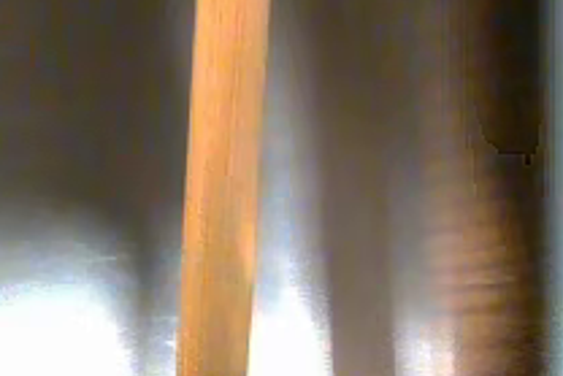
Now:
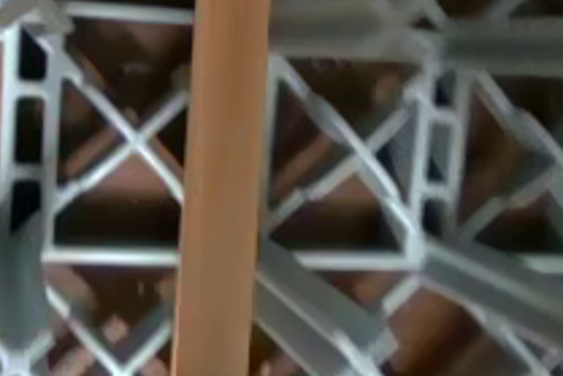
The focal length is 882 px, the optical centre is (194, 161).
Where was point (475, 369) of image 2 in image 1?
out of view
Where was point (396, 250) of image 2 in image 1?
out of view
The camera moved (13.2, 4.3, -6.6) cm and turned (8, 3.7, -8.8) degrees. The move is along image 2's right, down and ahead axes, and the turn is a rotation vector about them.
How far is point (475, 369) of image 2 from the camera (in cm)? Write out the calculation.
In image 1: out of view, so can't triangulate
Estimated depth ~ 23.4 cm
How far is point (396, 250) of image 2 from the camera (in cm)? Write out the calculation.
In image 1: out of view, so can't triangulate
Estimated depth ~ 22.0 cm
